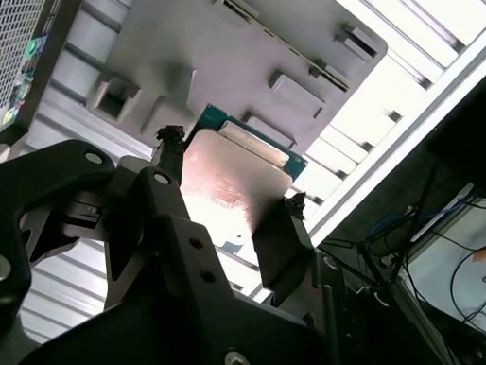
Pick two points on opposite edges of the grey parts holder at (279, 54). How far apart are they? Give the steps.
True span ≈ 24.9 cm
Edges: (107, 57), (370, 72)
Span in the image = √((370 − 107)² + (72 − 57)²) = 263 px
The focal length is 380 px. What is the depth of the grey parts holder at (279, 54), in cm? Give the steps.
Distance = focal length × true span ÷ span in the image = 380 × 24.9 ÷ 263 = 36.0 cm
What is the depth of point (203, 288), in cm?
7.4
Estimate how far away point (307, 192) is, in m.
0.43
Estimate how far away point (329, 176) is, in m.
0.42
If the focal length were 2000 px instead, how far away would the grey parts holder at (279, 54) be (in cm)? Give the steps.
Distance = focal length × true span ÷ span in the image = 2000 × 24.9 ÷ 263 = 189.4 cm
